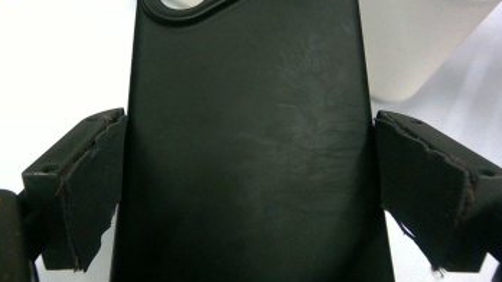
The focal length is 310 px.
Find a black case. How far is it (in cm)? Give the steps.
Location: (251, 213)
Opposite edges: (129, 115), (369, 117)
Apparent span = √((369 − 129)² + (117 − 115)²) = 240 px
Physical span ≈ 6.7 cm
Depth = focal length × physical span / apparent span = 310 × 6.7 / 240 = 8.7 cm
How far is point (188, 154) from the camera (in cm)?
8.6
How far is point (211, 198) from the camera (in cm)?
8.4
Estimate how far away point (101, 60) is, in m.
0.25
